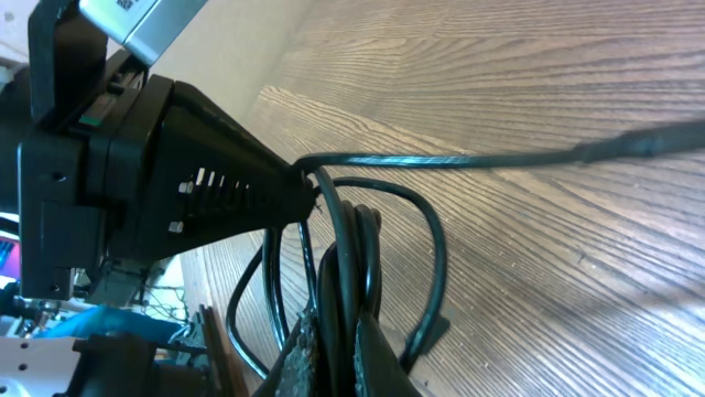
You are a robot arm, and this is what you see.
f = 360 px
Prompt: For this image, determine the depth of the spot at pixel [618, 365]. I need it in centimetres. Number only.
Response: 18.9

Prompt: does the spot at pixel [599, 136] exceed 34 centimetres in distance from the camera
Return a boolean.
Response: false

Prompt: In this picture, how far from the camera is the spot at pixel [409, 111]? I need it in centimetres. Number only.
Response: 41.3

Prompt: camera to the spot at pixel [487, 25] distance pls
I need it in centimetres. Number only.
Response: 37.9

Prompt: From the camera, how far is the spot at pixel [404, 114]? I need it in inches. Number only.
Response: 16.4

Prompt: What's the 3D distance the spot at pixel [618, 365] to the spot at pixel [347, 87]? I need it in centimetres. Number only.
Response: 46.7

